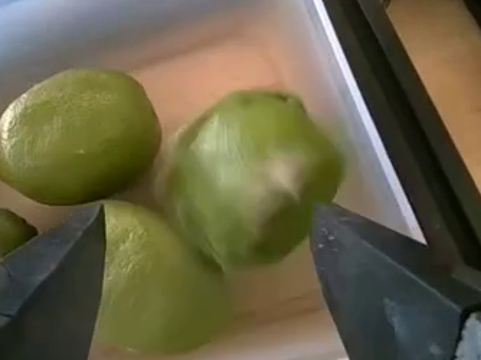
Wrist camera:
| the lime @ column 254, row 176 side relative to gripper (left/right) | Right. |
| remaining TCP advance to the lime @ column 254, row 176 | 1.8cm. |
